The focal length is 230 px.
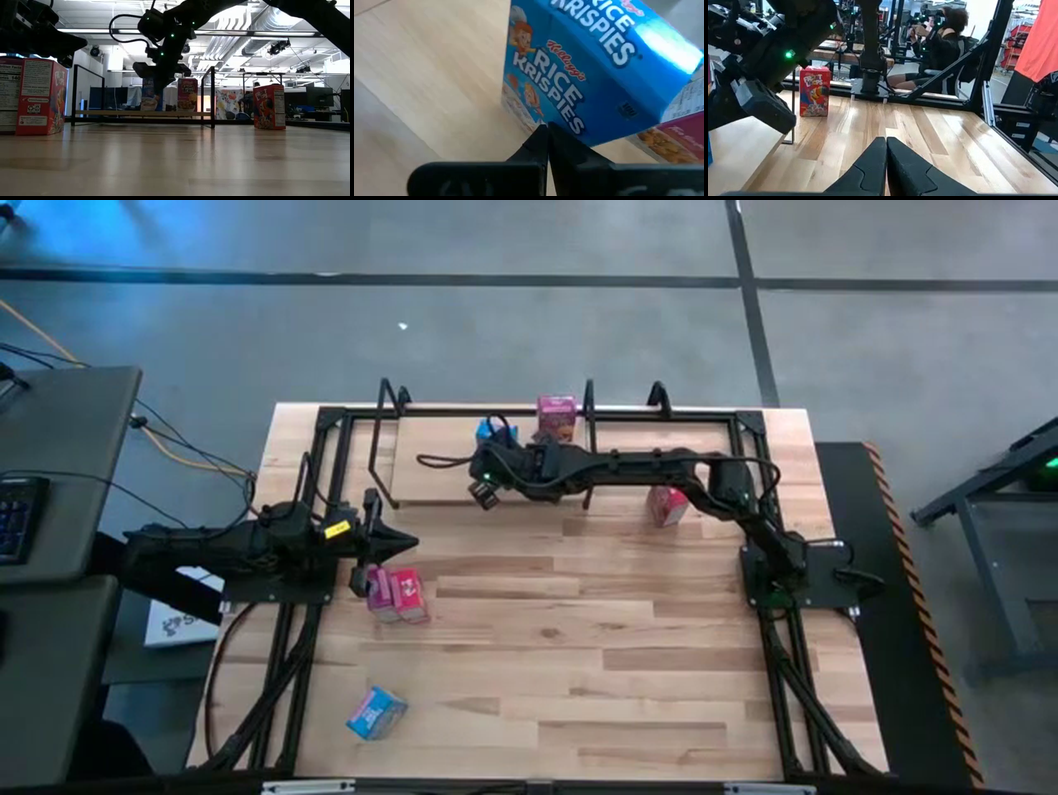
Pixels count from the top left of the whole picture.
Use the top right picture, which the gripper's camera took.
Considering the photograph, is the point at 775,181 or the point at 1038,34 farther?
the point at 1038,34

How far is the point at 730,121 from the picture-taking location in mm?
251

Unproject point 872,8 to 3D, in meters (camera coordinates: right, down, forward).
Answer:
(-0.025, -0.212, 0.545)

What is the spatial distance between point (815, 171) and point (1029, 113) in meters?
0.768

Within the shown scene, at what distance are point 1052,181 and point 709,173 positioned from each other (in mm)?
576

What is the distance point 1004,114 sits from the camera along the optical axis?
804mm

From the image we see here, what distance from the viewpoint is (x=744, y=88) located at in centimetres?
19.8

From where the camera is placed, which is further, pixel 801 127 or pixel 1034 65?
pixel 1034 65

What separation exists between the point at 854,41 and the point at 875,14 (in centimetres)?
156.0

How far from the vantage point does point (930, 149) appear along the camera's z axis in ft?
1.630

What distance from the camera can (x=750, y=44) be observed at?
0.753 feet

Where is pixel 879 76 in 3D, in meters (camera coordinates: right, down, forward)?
(-0.012, -0.069, 0.748)

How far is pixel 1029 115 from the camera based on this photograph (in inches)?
31.83

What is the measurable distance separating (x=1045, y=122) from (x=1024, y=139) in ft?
0.301

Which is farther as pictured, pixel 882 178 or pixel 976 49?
pixel 976 49

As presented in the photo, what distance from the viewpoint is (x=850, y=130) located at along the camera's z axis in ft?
1.729

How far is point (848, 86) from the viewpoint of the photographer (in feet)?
2.689
